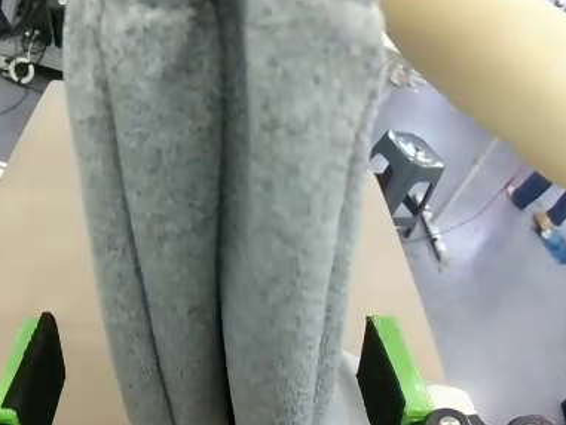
the depth at the folded cloth @ (x=220, y=137)?
1. 0.2 ft
2. 0.3 ft
2.
the depth at the spot at (x=538, y=244)?
1. 5.0 ft
2. 10.3 ft
3. 2.4 ft
2.
the depth at the spot at (x=82, y=369)?
1. 0.4 ft
2. 0.9 ft
3. 0.6 ft
4. 1.5 ft
4.
the depth at the spot at (x=519, y=329)?
1. 7.8 ft
2. 4.5 ft
1.
the depth at the spot at (x=507, y=281)?
1. 16.1 ft
2. 8.7 ft
2.
